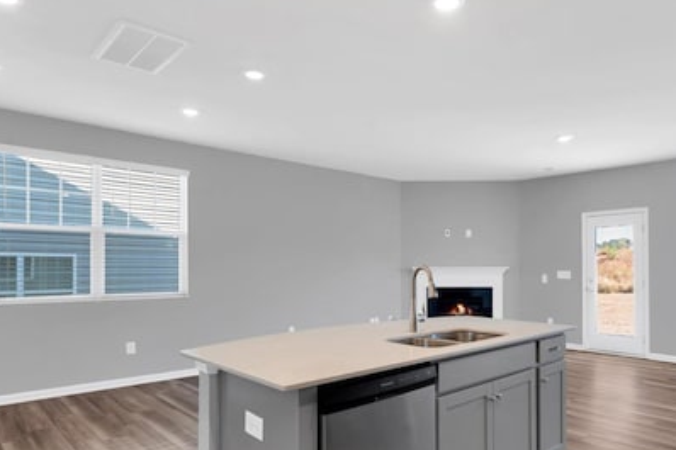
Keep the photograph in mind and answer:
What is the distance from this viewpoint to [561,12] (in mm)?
2569

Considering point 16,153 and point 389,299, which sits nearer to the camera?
point 16,153

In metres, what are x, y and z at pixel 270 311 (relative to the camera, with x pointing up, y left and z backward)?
(-1.13, 0.83, -6.19)

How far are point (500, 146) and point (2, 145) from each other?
493 cm

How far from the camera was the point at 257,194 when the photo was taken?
20.4 feet

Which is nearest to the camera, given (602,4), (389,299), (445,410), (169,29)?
(445,410)

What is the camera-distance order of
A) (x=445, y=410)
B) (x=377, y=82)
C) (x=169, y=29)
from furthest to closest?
1. (x=377, y=82)
2. (x=169, y=29)
3. (x=445, y=410)

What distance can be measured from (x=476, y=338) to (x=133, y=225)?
3.98 m

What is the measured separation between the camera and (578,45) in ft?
9.58

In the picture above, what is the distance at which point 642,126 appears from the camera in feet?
14.7

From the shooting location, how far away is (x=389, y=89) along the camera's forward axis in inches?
150

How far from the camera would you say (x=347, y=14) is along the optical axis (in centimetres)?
272

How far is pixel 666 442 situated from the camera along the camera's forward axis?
3.07 meters

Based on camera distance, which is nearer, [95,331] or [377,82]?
[377,82]

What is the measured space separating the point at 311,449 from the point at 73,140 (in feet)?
14.7

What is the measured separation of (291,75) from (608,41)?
212 centimetres

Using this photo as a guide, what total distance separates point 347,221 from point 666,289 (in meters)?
4.45

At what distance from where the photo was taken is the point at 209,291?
5.71 metres

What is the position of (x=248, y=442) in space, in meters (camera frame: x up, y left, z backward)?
(-0.85, 0.34, -1.85)

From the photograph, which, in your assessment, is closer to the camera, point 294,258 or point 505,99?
point 505,99

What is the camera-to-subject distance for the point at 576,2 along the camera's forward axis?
246cm

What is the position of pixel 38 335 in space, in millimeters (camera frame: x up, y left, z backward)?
(-1041, 2737, -4660)

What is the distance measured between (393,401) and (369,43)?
2.17m
